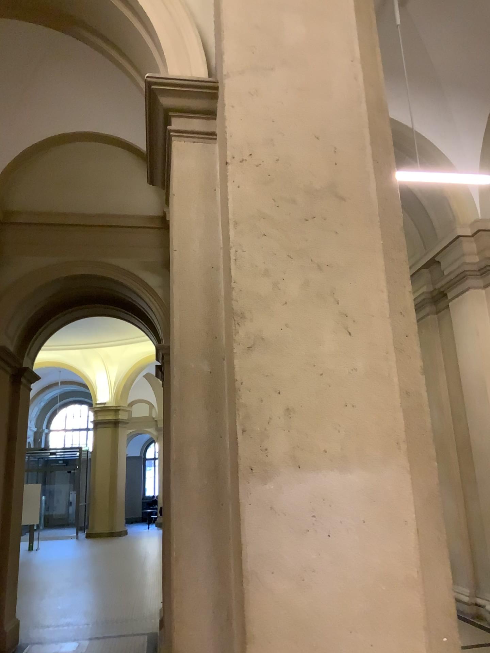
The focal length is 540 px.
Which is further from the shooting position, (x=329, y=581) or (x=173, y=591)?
(x=173, y=591)

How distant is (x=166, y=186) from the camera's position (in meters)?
2.03

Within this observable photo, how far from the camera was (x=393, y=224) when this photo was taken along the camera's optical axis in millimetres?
2045

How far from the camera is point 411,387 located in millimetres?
1937

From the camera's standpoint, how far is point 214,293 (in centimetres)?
196

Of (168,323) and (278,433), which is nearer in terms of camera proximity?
(278,433)

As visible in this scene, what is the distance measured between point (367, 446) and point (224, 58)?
1.52 metres

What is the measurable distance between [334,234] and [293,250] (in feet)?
0.52

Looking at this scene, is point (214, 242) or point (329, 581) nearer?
point (329, 581)

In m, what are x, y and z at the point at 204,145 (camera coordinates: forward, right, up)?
(2.10, -0.15, 0.67)

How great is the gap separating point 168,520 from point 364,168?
1.38 metres

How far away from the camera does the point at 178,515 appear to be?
172 cm

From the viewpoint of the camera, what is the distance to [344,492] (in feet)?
5.31

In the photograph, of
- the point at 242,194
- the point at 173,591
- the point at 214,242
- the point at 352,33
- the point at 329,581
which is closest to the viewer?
the point at 329,581

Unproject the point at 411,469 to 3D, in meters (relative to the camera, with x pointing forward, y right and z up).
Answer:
(1.75, 0.54, -0.48)

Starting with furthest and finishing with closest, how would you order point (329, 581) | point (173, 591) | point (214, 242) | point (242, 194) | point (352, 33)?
1. point (352, 33)
2. point (214, 242)
3. point (242, 194)
4. point (173, 591)
5. point (329, 581)

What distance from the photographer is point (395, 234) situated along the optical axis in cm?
206

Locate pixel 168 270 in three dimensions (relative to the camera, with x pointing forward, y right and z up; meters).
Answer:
(1.94, -0.27, 0.18)

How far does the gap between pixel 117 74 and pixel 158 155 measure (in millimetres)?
1079

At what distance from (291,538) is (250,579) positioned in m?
0.16

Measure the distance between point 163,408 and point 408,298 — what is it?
1015 mm

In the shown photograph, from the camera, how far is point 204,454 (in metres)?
1.78

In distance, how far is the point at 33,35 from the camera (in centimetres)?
280
